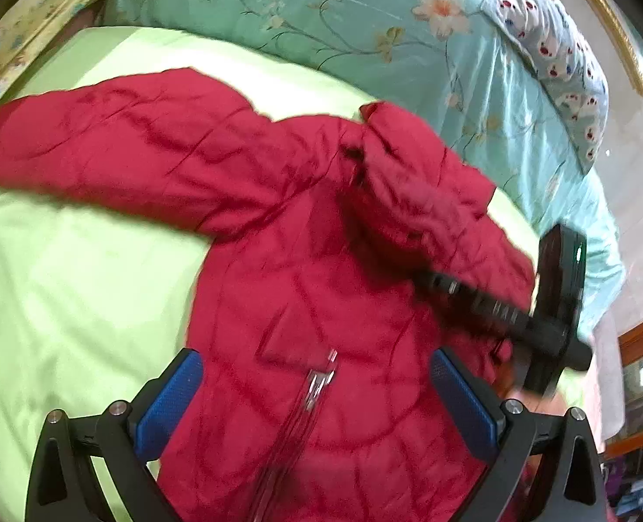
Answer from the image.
Which is closest to the camera between point <416, 352> and point <135, 220>? Answer in JSON. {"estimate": "point <135, 220>"}
I'd like the distance from the camera to the red quilted jacket seen at <285, 170>. [millimetres] Answer in JSON. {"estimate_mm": 212}
Is point <166, 179> in front of point <391, 263>, as seen from the camera? Answer in JSON. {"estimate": true}
Out of point <220, 189> and point <463, 317>, which one is the farther away? Answer in JSON. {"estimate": "point <463, 317>"}
